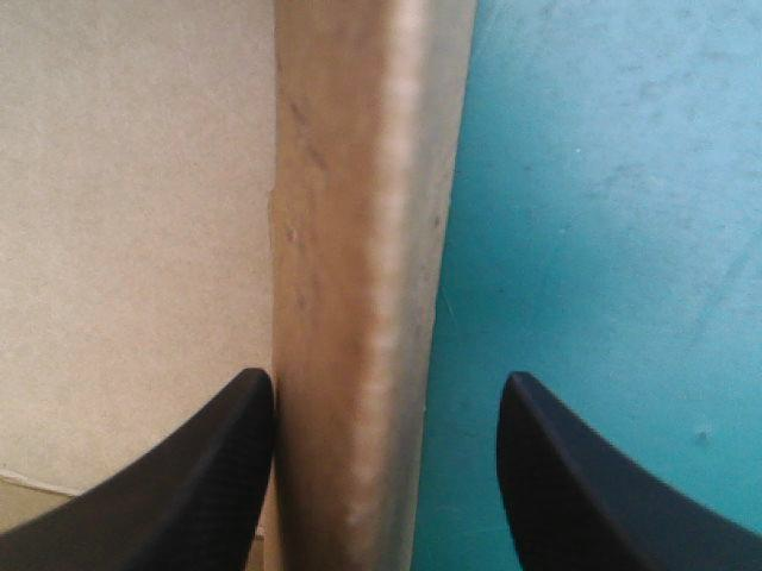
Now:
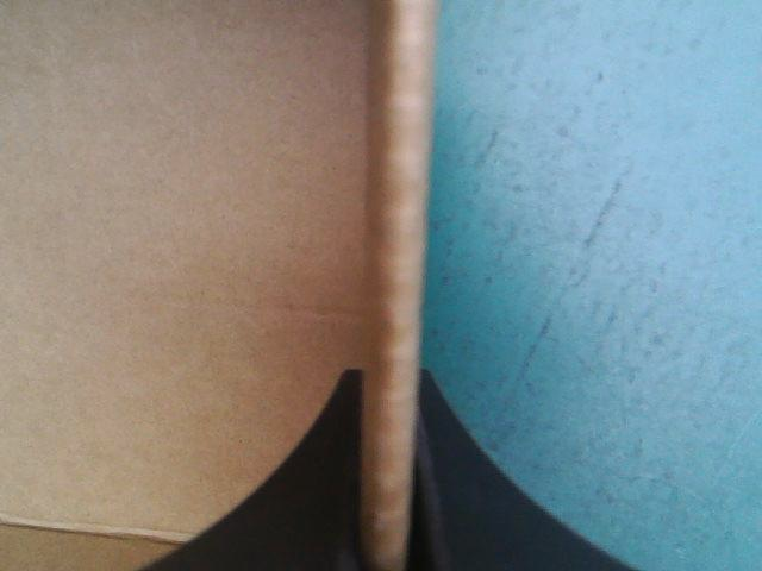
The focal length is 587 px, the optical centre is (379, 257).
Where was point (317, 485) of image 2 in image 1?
on the gripper
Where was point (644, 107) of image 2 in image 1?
out of view
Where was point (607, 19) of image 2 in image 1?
out of view
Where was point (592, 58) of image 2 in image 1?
out of view
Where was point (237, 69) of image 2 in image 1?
out of view
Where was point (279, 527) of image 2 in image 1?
on the gripper
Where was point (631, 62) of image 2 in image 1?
out of view
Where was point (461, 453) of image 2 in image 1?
on the gripper
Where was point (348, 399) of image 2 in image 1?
on the gripper
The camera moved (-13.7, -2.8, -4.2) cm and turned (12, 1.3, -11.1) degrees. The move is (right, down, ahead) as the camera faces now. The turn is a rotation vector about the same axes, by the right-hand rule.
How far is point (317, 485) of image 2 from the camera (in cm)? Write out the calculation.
Match in image 1: it moves with the camera, so can't triangulate
Depth ~ 7.7 cm
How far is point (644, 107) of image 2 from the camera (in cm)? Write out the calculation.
Match in image 1: out of view, so can't triangulate
Depth ~ 20.6 cm
